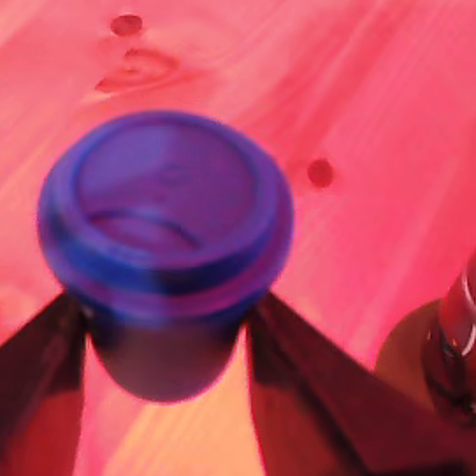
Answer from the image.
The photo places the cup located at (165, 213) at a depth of 9.8 cm.
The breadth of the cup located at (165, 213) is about 3.0 cm.
